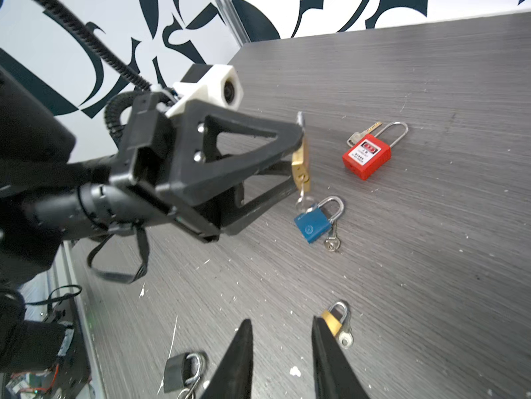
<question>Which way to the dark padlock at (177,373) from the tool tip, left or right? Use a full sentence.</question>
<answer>To center on the dark padlock at (177,373), the arm must translate left.</answer>
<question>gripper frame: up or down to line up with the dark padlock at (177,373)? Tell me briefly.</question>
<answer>It's down.</answer>
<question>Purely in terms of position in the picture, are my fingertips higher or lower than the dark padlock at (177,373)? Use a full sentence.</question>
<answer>The fingertips are higher in the picture.</answer>
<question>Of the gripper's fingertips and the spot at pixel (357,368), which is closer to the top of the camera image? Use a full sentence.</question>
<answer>The gripper's fingertips are nearer the top of the camera image than the spot at pixel (357,368).</answer>
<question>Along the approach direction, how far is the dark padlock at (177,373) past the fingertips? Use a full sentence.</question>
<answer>The approach-axis offset between the TCP and the dark padlock at (177,373) is 8.4 centimeters.</answer>
